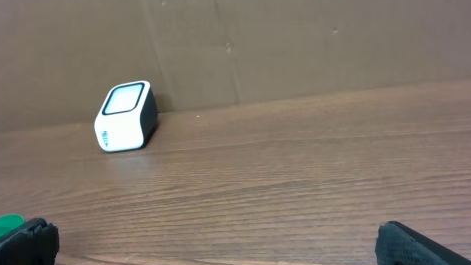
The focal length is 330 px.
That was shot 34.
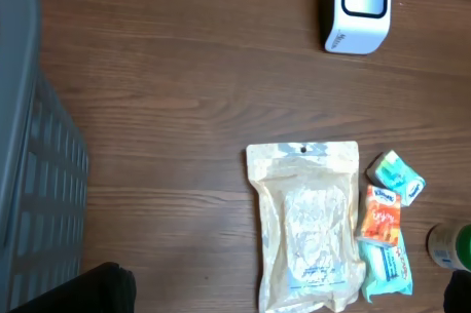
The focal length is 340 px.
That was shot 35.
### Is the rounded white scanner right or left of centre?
right

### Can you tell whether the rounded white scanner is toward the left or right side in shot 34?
left

